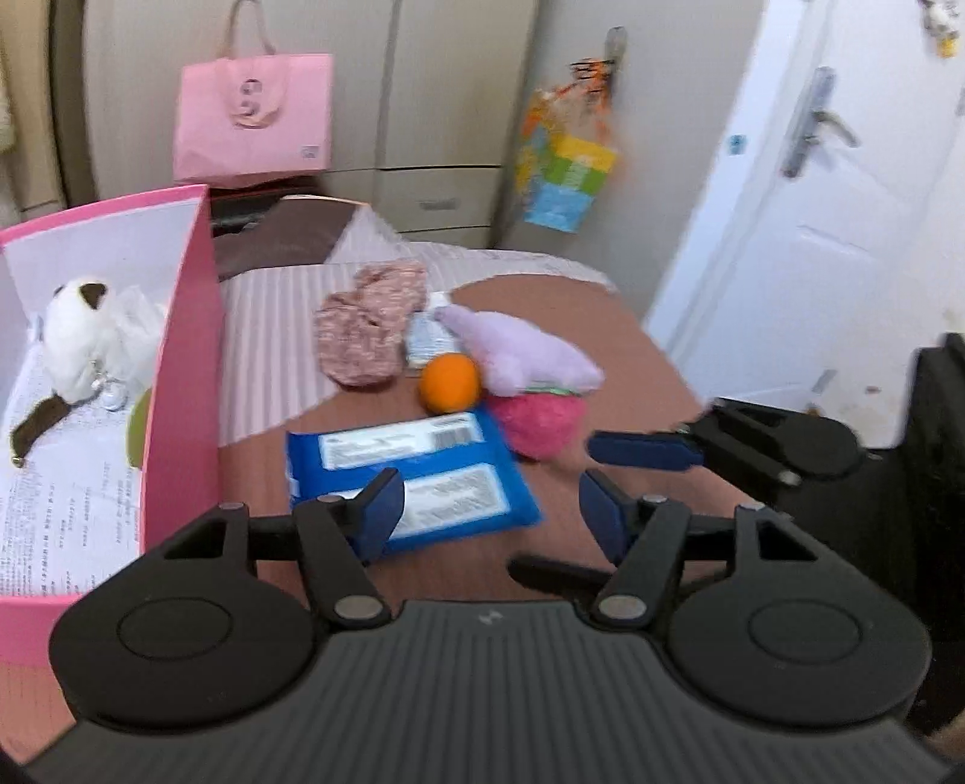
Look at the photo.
How wide is the magenta fluffy ball, so I know how far to open the claw, in centimetres? 5.1
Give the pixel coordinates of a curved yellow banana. not in view
Give the pixel coordinates of an orange ball. (x=450, y=383)
Where in the image do you see a lilac plush, and how far from the camera (in centimetres)? (x=519, y=356), 27.0 centimetres
distance from camera to the blue wipes pack, in centimetres? 23.7
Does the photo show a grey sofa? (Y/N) N
